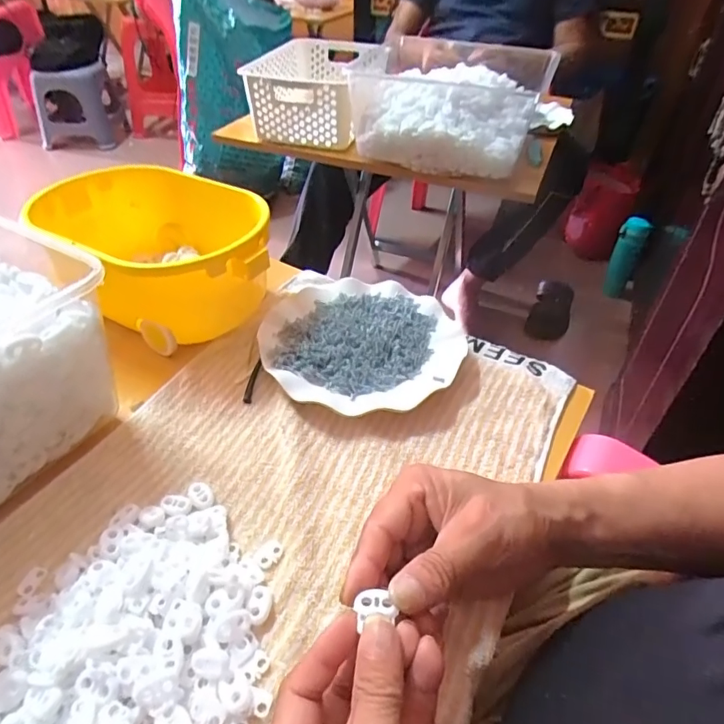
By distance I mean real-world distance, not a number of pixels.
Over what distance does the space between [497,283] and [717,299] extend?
0.836m

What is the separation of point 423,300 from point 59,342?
1.077 ft

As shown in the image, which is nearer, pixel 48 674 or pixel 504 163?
pixel 48 674

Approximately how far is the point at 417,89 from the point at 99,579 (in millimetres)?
800

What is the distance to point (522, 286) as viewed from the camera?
1.467 m

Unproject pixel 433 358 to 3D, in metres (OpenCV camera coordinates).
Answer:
(0.066, -0.003, 0.468)

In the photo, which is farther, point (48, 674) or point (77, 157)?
point (77, 157)

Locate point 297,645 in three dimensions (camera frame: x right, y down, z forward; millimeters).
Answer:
(-38, 166, 296)

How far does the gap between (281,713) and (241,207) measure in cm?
44.5

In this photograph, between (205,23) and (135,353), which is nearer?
(135,353)

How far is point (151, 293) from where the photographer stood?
0.430 m

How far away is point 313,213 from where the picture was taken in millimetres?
1380

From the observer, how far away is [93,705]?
254mm

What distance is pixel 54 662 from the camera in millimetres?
261

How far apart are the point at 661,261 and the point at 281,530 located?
1.278 metres

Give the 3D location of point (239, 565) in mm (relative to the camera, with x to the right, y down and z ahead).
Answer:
(-79, 131, 326)

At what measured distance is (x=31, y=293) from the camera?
358 mm

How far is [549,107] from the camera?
1.035 m

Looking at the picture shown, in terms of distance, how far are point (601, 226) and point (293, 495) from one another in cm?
147.6

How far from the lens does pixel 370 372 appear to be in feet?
1.490

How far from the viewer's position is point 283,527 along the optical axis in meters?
0.349

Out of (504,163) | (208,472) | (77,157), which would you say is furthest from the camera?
(77,157)

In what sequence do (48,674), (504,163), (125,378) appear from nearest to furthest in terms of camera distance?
1. (48,674)
2. (125,378)
3. (504,163)
